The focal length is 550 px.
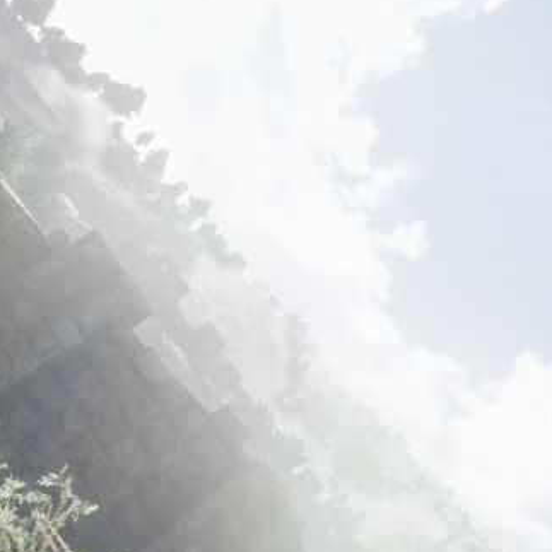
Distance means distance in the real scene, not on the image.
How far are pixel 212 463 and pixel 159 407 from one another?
3.90ft

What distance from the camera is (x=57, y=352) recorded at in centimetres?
839

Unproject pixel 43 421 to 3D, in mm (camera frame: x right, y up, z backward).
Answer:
(-3345, -2173, -8445)

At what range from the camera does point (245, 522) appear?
783 centimetres

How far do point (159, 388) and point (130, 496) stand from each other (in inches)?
63.4

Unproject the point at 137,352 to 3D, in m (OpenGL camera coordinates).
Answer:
(-2.09, -1.23, -8.80)

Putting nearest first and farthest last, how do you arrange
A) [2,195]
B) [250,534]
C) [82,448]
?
[250,534] → [82,448] → [2,195]

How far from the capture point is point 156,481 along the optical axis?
8294mm

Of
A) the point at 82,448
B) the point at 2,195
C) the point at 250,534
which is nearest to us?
the point at 250,534

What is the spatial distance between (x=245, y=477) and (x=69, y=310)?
3.58 meters

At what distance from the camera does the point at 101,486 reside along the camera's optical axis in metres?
8.23

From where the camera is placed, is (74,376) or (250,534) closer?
(250,534)

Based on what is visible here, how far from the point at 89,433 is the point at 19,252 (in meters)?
3.03

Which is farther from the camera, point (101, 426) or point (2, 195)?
point (2, 195)

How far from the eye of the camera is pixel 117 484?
825cm

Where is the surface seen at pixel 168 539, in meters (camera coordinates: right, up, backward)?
(-1.48, -3.72, -7.71)

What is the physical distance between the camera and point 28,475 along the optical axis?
8212 millimetres

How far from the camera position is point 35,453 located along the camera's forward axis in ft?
27.3

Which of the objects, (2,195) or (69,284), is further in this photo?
(2,195)

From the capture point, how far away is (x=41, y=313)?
8.51m

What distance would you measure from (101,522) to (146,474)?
33.9 inches

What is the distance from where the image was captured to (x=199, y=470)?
27.5ft

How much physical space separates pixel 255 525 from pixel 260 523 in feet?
0.25
